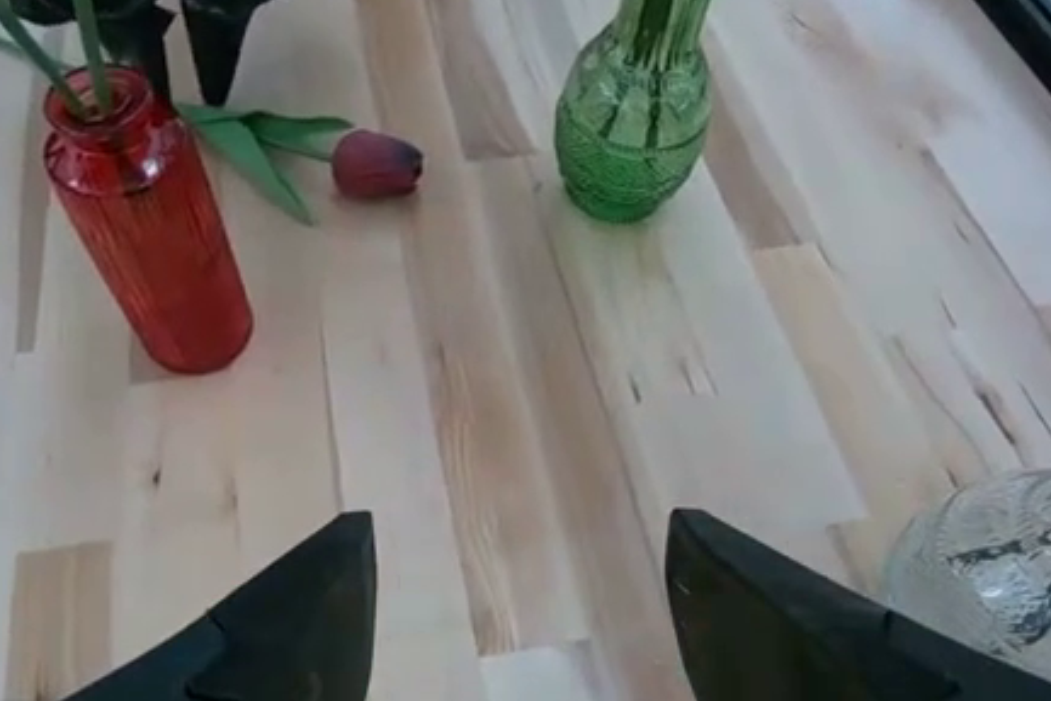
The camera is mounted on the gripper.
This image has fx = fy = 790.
Does the maroon bud surpass 1.3 cm in width?
Yes
Determine the length of the maroon bud. (in centimeters)
Around 4.5 cm
From where this photo was taken, how far away is the green vase (centimeters)?
Around 35.3 cm
